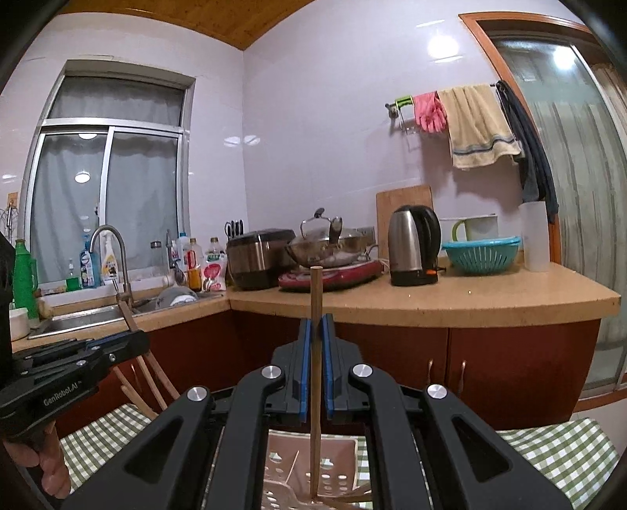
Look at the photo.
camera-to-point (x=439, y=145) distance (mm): 849
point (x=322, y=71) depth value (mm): 1133
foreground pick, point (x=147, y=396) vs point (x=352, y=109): point (x=147, y=396)
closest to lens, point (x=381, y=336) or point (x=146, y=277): point (x=381, y=336)
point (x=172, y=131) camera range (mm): 1262
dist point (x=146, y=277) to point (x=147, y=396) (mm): 811
